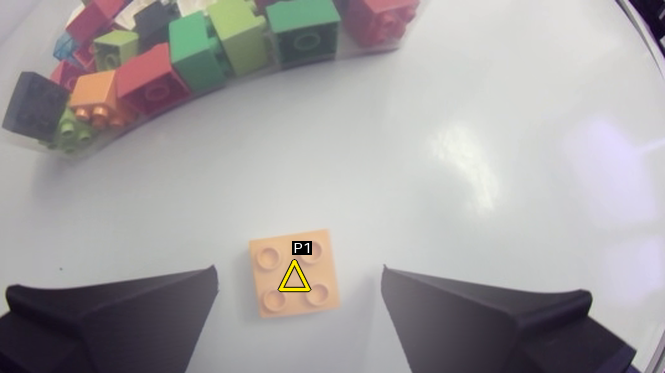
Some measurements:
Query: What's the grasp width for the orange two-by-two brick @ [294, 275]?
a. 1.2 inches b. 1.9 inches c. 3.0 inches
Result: a. 1.2 inches
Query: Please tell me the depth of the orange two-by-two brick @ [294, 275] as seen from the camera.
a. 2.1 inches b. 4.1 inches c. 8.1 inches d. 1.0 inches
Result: b. 4.1 inches
